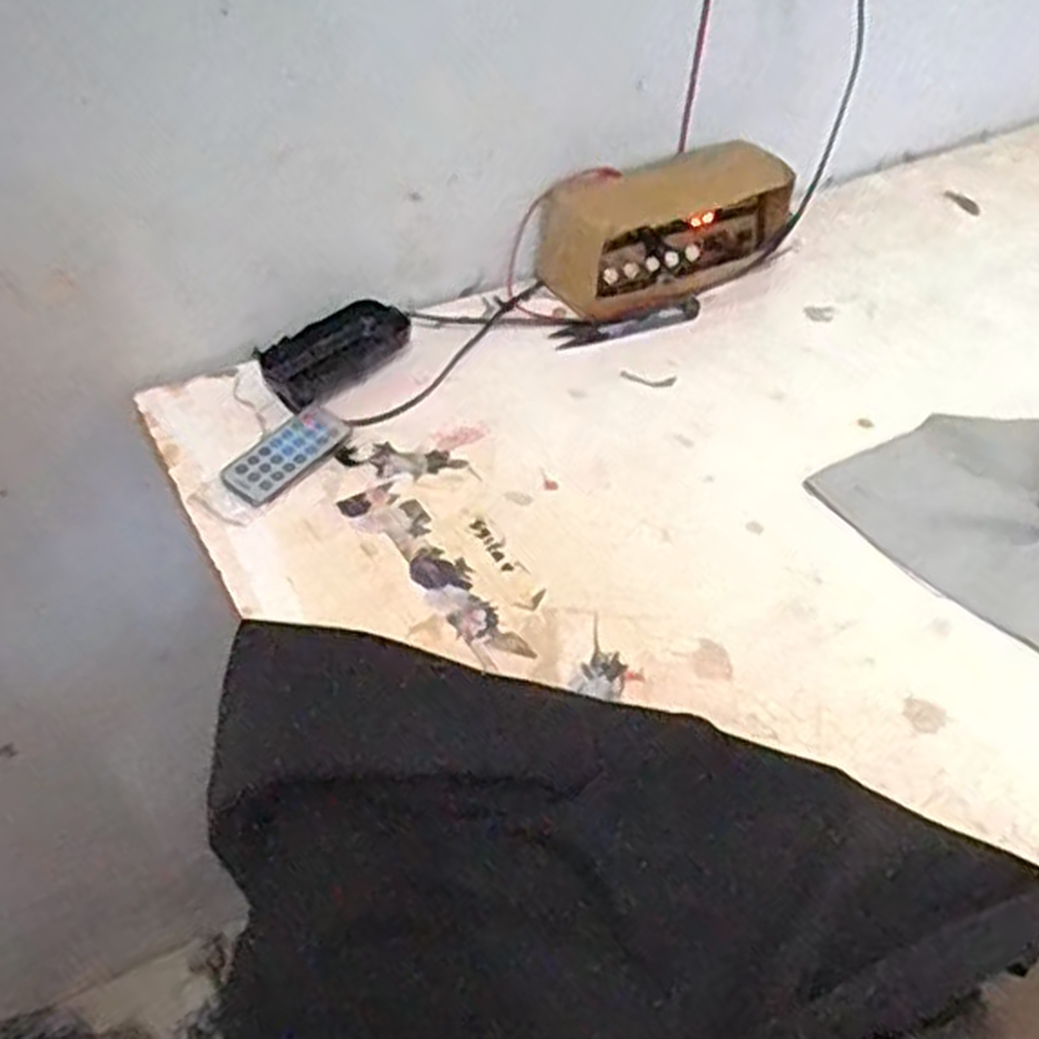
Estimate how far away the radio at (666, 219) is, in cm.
75.6
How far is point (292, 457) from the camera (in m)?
0.638
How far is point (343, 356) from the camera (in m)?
0.677
